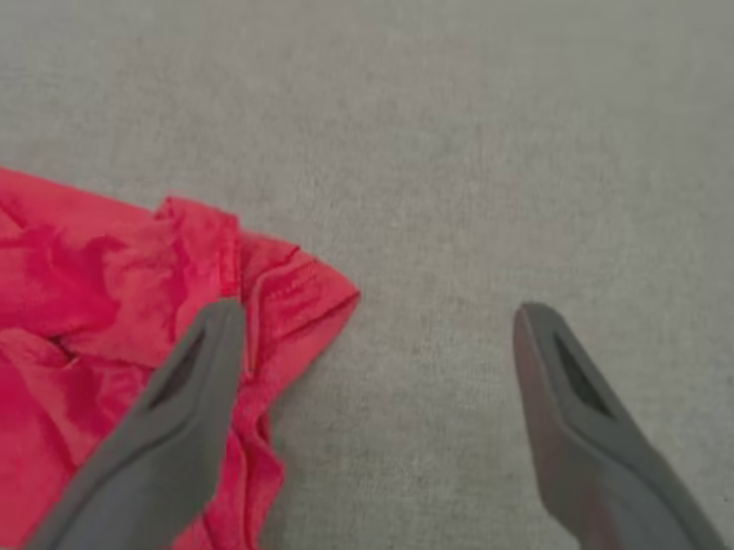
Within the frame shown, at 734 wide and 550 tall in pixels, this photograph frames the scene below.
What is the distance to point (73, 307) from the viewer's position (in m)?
0.206

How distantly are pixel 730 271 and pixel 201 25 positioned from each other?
0.791 ft

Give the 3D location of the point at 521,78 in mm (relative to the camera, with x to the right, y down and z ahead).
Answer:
(68, -86, 291)

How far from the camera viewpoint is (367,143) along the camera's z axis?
10.44 inches

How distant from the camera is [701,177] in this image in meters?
0.265

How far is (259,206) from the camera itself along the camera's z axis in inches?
9.71

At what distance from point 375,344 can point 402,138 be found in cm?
8.9

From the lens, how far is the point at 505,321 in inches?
8.98

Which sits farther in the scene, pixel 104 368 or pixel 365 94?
pixel 365 94

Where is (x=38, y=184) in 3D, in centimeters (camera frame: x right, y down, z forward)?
(-11.5, -3.1, 23.5)

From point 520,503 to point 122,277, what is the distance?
0.443 feet

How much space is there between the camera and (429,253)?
240 millimetres

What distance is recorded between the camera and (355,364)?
0.220 m

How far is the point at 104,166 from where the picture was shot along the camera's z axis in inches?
9.92

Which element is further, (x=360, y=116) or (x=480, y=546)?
(x=360, y=116)

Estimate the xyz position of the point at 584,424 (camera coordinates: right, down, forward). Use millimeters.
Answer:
(26, 18, 83)

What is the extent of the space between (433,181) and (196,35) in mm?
130

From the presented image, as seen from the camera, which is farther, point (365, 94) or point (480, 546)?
point (365, 94)

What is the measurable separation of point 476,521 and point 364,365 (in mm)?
55

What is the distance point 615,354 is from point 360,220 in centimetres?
9.7

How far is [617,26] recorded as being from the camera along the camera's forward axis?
0.319 m
